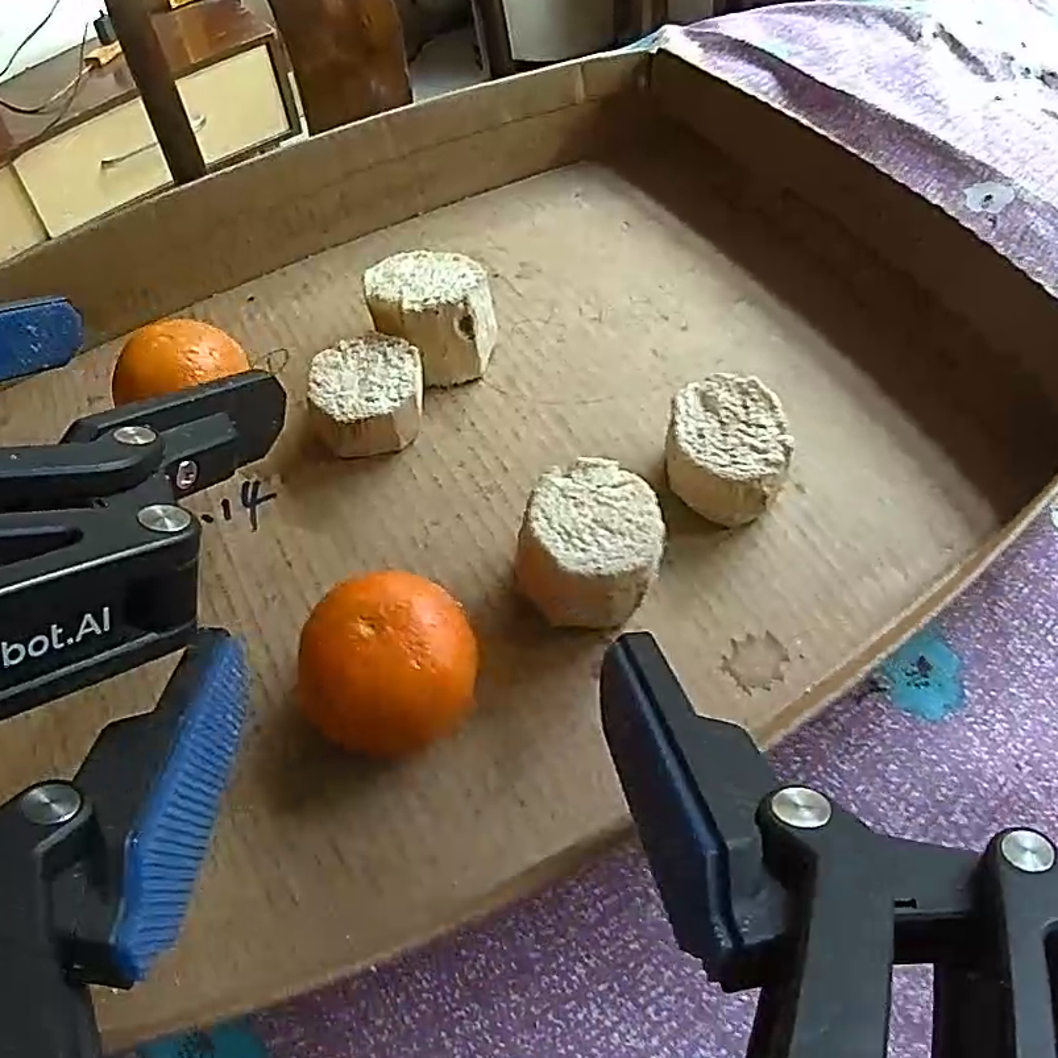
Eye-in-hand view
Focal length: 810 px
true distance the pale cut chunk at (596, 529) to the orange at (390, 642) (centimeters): 4.2
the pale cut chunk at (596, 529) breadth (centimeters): 2.6
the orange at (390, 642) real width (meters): 0.032
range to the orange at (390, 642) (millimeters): 138
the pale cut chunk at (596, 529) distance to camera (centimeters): 14.4
